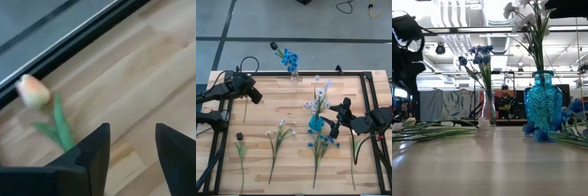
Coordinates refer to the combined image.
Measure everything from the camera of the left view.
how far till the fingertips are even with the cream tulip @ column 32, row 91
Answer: 119 mm
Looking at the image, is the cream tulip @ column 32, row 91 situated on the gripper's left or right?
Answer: left
